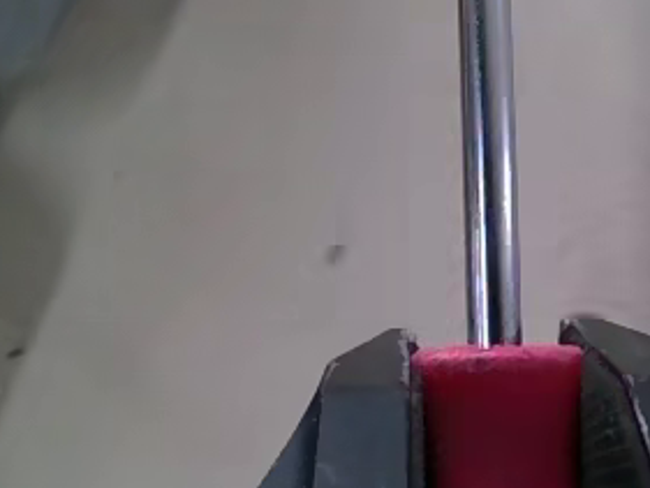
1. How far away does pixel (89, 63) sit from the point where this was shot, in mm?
151 mm
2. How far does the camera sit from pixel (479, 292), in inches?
3.8 in
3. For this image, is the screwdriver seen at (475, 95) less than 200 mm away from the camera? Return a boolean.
true
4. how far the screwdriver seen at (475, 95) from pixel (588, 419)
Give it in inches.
1.4 in
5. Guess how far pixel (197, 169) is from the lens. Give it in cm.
14.5 cm
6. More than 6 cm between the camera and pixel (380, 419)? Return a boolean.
true
